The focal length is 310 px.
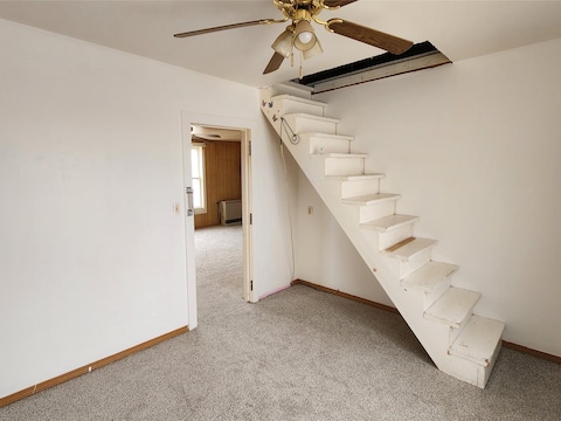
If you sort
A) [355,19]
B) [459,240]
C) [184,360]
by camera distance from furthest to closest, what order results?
[459,240] > [184,360] > [355,19]

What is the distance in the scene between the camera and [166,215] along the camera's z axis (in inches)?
100

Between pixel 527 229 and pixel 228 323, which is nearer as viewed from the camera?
pixel 527 229

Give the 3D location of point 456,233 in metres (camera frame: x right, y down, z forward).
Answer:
(1.53, 0.20, 2.82)

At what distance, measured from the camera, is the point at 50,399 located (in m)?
1.90

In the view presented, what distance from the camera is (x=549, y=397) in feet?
6.80

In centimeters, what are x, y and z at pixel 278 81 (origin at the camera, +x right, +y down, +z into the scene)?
(-3, -125, 302)

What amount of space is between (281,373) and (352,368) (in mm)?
527

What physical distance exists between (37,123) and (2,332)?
4.31 ft

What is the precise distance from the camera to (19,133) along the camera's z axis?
1.80 metres

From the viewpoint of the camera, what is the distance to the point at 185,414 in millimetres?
1835

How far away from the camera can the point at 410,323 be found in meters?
2.44

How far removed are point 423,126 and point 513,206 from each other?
965 millimetres

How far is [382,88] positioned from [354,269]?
191 centimetres

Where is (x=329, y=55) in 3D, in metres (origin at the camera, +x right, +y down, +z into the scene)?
(0.36, -1.18, 2.40)

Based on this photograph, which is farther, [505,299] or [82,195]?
[505,299]

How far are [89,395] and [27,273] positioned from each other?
890 mm

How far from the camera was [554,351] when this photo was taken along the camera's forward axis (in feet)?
8.05

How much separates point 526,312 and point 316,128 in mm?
2356

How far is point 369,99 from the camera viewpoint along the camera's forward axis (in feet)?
10.6

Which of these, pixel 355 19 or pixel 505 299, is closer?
pixel 355 19

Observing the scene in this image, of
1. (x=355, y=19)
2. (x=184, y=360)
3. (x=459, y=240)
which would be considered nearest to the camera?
(x=355, y=19)

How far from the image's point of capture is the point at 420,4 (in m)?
1.68
